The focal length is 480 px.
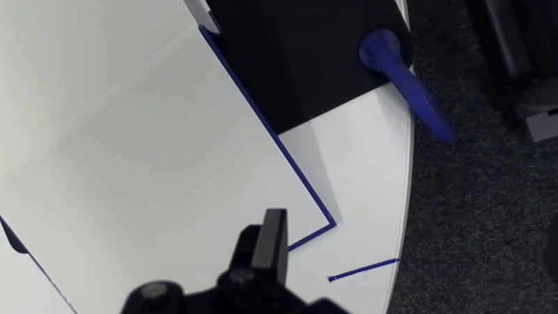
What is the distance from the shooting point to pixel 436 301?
1066 millimetres

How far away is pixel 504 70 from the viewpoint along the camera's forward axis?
2.958 ft

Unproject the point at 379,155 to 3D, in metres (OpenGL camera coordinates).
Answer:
(0.075, 0.001, -0.349)

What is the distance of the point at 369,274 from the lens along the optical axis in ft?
1.187

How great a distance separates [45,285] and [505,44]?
0.837m

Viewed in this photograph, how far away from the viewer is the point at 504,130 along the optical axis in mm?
971

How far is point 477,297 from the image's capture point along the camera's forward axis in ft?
3.379

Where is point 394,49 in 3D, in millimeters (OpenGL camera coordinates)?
(81, 75, -327)

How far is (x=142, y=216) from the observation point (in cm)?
41.0

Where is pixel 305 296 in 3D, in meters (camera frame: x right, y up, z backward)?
(0.022, -0.112, -0.384)

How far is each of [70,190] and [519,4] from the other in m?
0.827

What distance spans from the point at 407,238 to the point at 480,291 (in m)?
0.198

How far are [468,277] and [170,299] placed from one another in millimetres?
1055

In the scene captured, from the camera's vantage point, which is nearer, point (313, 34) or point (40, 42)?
point (313, 34)

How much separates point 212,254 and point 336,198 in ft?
0.379

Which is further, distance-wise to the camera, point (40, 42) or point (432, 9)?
point (432, 9)

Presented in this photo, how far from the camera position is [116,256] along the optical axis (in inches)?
16.82

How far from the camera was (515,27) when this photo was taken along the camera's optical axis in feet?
2.848

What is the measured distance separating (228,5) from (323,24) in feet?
0.260

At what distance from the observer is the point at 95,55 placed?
0.392 meters

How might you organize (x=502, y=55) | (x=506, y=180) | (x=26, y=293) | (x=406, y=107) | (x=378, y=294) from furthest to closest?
(x=506, y=180) > (x=502, y=55) > (x=26, y=293) > (x=378, y=294) > (x=406, y=107)

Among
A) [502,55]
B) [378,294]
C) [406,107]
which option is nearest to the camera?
[406,107]

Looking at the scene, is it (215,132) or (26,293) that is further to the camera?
(26,293)
